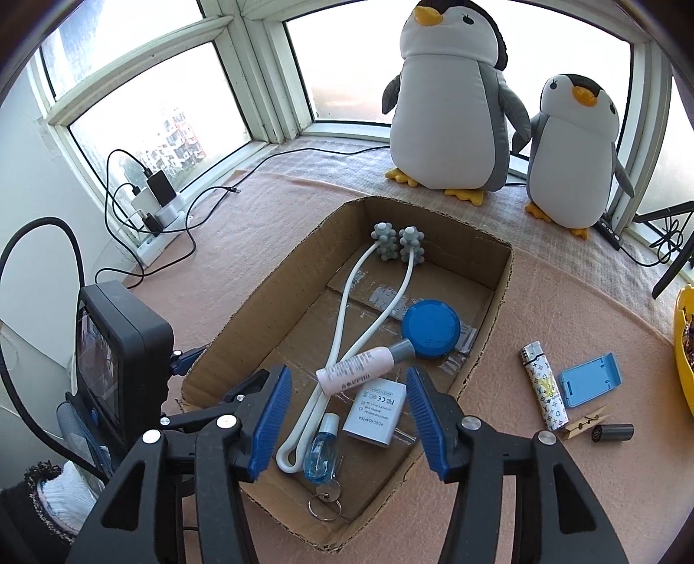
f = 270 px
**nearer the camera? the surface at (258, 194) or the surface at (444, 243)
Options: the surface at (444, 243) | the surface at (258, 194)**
the surface at (444, 243)

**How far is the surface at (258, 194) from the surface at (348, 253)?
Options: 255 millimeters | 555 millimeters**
255 millimeters

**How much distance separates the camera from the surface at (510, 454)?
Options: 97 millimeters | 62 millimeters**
62 millimeters

